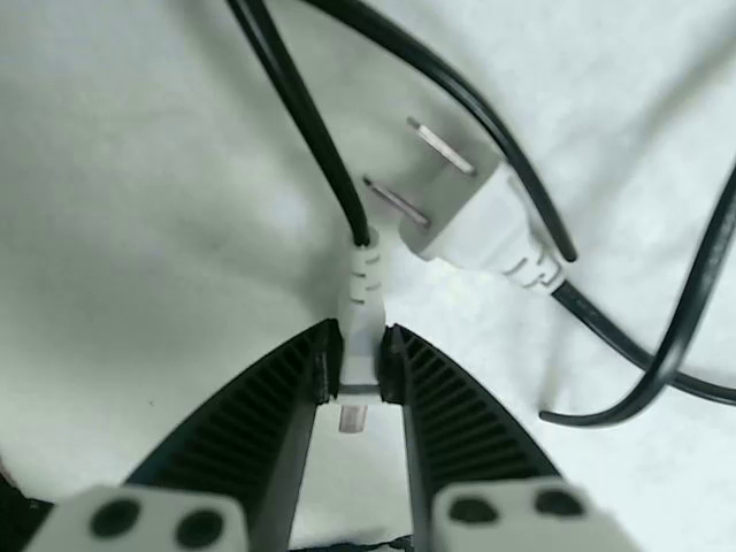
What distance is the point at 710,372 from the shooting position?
0.143 metres

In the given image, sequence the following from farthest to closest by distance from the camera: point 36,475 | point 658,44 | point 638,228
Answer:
point 36,475, point 638,228, point 658,44

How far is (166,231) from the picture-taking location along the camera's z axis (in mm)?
117

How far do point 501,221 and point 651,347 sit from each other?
0.070m

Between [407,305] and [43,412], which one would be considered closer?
[407,305]

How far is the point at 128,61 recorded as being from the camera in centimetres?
9.5

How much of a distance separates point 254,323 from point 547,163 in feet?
0.259

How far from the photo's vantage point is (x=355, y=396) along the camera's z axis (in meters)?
0.126

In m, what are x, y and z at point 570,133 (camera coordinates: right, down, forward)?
(0.041, -0.027, 0.104)

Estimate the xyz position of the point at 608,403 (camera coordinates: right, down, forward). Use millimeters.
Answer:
(72, 39, 152)

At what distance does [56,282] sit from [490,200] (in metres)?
0.101

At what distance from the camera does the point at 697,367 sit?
0.142 meters

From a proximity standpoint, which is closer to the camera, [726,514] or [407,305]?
[407,305]

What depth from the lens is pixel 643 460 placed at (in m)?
0.168

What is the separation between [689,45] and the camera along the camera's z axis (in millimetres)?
93

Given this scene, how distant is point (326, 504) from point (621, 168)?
14.6 cm

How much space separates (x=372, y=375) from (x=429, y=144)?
2.31 inches

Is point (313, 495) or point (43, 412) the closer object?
point (43, 412)

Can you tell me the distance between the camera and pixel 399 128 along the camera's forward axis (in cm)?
10.3

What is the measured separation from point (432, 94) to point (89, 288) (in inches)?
3.59

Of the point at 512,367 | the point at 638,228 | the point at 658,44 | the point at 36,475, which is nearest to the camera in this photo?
the point at 658,44

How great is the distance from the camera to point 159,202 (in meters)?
0.112

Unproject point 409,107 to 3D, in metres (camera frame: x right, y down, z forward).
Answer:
(0.009, -0.031, 0.101)
